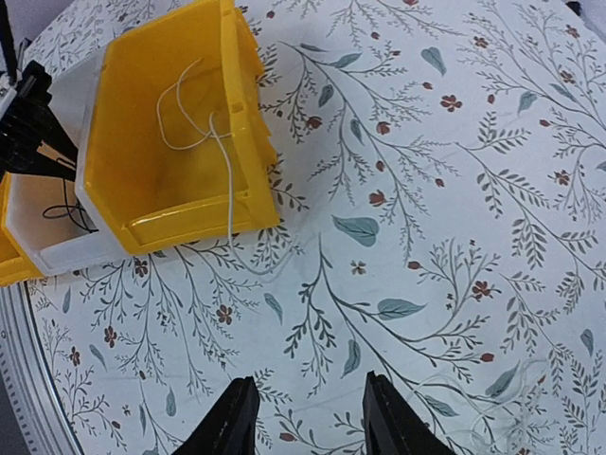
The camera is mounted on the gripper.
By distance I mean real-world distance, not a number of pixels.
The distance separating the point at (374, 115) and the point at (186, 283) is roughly 19.5 cm.
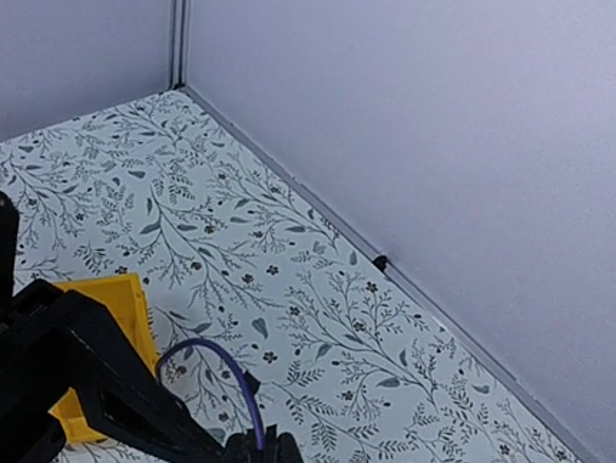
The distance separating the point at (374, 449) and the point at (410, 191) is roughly 35.0 cm.
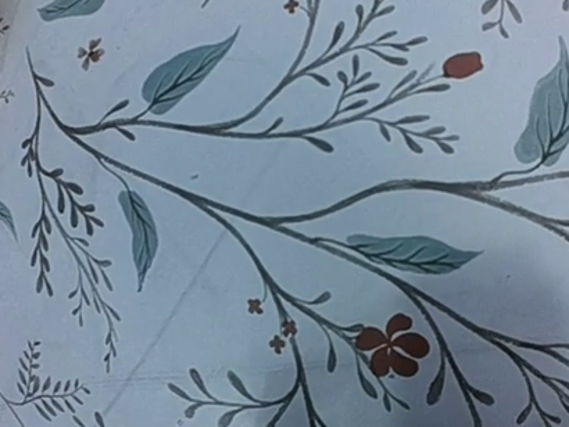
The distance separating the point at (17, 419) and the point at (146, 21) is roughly 14.2 cm.
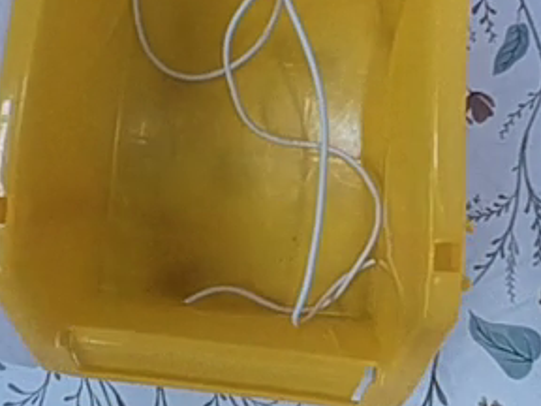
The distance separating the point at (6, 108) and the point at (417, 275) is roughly 11.4 cm.
